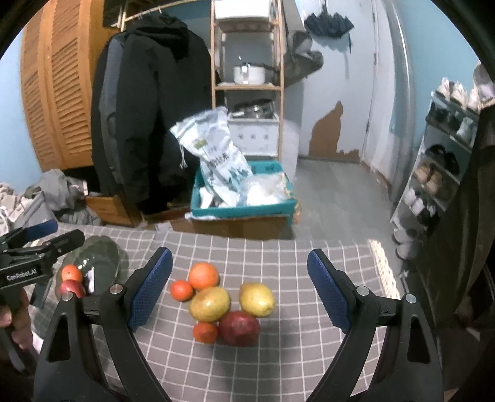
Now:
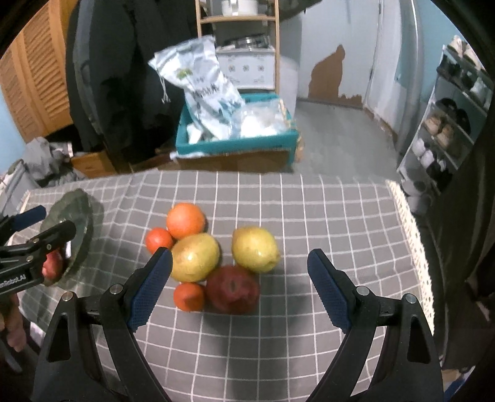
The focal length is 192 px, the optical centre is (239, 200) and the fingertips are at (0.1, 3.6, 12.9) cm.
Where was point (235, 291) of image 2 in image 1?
[241, 327]
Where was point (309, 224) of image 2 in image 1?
[300, 281]
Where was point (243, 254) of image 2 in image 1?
[248, 302]
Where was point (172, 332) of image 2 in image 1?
[189, 359]
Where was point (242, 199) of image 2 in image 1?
[248, 260]
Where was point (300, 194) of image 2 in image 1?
[294, 257]
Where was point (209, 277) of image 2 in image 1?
[221, 319]
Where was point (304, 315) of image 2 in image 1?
[293, 348]
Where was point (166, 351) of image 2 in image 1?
[183, 373]
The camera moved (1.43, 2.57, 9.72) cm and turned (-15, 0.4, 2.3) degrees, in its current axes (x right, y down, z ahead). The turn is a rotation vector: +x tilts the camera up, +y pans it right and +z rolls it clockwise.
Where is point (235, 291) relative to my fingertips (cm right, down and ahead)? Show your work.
In image 1: (241, 327)
Lens distortion: too large to triangulate
Depth by eye ≈ 20.9 cm
Right of the camera ≈ -0.5 cm
Down from the camera ≈ 10.8 cm
Offset = (right, down, depth) - fingertips = (-0.5, 10.8, 20.9) - (0.1, 3.6, 12.9) = (-0.6, 7.2, 8.0) cm
Between the fingers? no
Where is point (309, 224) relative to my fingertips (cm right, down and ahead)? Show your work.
In image 1: (300, 281)
Lens distortion: too large to triangulate
Depth by eye ≈ 31.8 cm
Right of the camera ≈ 12.4 cm
Down from the camera ≈ 4.3 cm
Offset = (right, down, depth) - fingertips = (12.4, 4.3, 31.8) - (0.1, 3.6, 12.9) = (12.3, 0.7, 18.9) cm
Between the fingers? no
